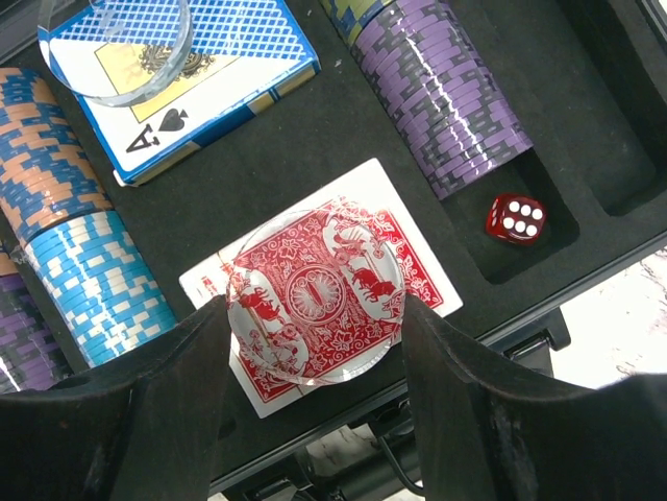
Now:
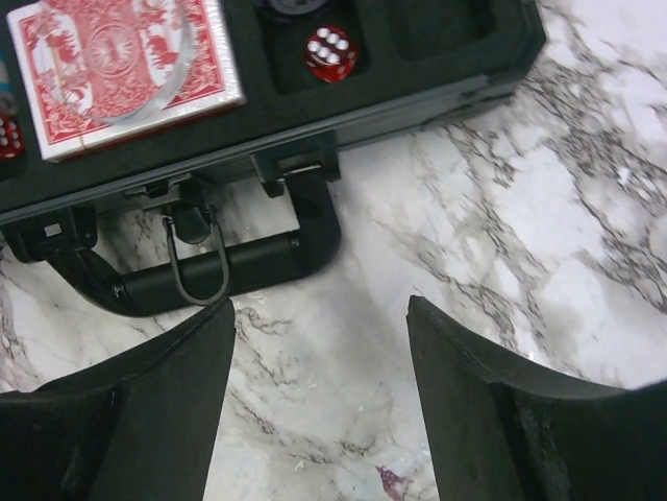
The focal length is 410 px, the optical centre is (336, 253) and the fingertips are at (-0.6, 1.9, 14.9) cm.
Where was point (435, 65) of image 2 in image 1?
[648, 216]
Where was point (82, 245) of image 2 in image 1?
[310, 482]
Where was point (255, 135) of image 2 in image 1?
[480, 332]
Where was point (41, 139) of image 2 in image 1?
[252, 397]
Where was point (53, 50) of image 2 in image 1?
[250, 310]
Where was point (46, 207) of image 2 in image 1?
[270, 460]
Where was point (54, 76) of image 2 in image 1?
[259, 337]
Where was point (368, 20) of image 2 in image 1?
[563, 187]
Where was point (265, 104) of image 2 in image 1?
[481, 300]
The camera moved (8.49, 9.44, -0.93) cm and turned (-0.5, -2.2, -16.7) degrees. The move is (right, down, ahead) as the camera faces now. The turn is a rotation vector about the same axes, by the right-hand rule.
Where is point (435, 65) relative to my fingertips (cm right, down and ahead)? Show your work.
In image 1: (648, 216)
Lens distortion: small
Corrected for the turn = (648, 216) rotated by (0.5, 2.2, 16.7) degrees = (671, 308)
Shift in y = 308 - 65 = 243 px
Pixels from centre = 308 - 253 = 55 px
Depth = (focal length * move down - pixels from centre * move ahead) / shift = (410 * 9.44 - 55 * (-0.93)) / 243 = (3870.4 - (-51.15)) / 243 = 3921.55 / 243 = 16.1 cm
Right of the camera = (x - centre x) * depth / focal length = (435 - 336) * 16.1 / 410 = 3.9 cm
Down from the camera = (y - centre y) * depth / focal length = (65 - 253) * 16.1 / 410 = -7.4 cm
Offset = (right, down, depth) - fingertips = (3.9, -7.4, 16.1) - (-0.6, 1.9, 14.9) = (4.5, -9.3, 1.2) cm
Between the fingers? no
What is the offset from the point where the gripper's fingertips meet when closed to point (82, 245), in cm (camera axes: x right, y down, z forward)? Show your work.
In image 1: (310, 482)
Lens distortion: small
Corrected for the turn = (310, 482) rotated by (0.5, 2.2, 16.7) degrees = (262, 462)
Shift in y = 462 - 245 = 217 px
Pixels from centre = 462 - 253 = 209 px
Depth = (focal length * move down - pixels from centre * move ahead) / shift = (410 * 9.44 - 209 * (-0.93)) / 217 = (3870.4 - (-194.37)) / 217 = 4064.77 / 217 = 18.7 cm
Right of the camera = (x - centre x) * depth / focal length = (82 - 336) * 18.7 / 410 = -11.6 cm
Down from the camera = (y - centre y) * depth / focal length = (245 - 253) * 18.7 / 410 = -0.4 cm
Offset = (right, down, depth) - fingertips = (-11.6, -0.4, 18.7) - (-0.6, 1.9, 14.9) = (-11.0, -2.3, 3.8) cm
Between the fingers? no
